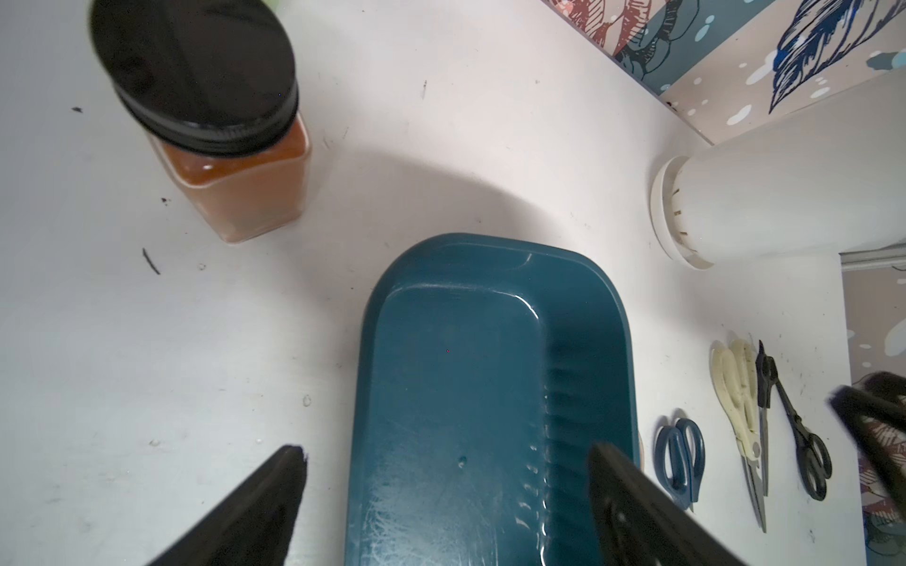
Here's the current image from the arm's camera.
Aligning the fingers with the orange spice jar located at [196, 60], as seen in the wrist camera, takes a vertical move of ten centimetres up.
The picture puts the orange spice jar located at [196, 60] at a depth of eight centimetres.
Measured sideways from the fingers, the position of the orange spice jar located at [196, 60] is six centimetres to the left.
